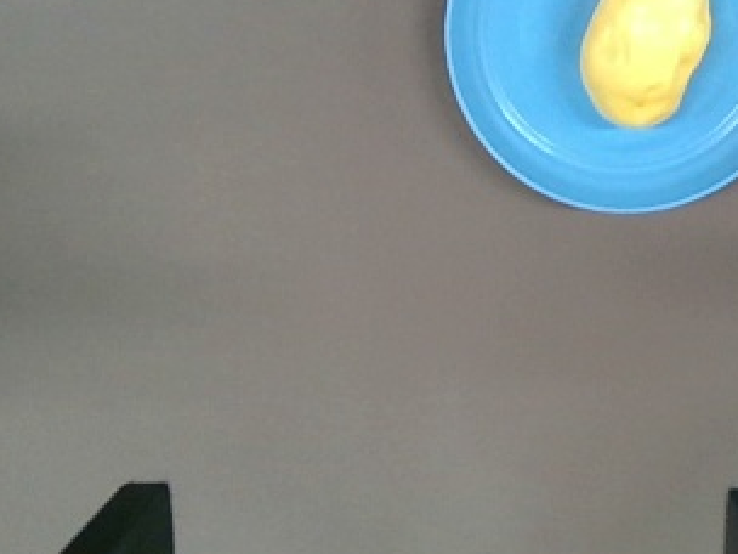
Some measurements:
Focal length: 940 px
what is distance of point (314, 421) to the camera 0.620 m, roughly.
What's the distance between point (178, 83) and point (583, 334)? It comes to 0.280 m.
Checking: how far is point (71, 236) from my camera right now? The camera is 0.601 m from point (71, 236).
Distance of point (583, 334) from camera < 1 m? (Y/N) Y
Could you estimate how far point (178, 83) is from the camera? Somewhere near 0.552 m.
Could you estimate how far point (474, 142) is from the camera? Somewhere near 0.534 m.
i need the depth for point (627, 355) Roughly 0.567 m from the viewpoint.
